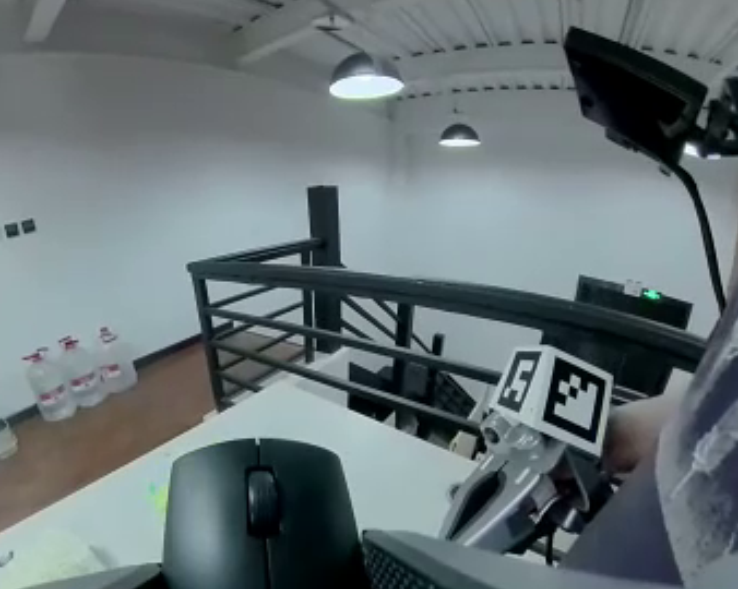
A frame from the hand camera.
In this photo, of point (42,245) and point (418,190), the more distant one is point (418,190).
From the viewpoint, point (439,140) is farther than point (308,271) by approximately 3.69 m.
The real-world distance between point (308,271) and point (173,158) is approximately 2.25 m.
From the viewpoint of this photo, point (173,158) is 2.51 m away.
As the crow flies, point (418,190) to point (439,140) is 0.76 m.
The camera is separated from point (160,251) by 2.43 m.
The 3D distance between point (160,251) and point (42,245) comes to 0.96 m.
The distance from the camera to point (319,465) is 0.10 m.
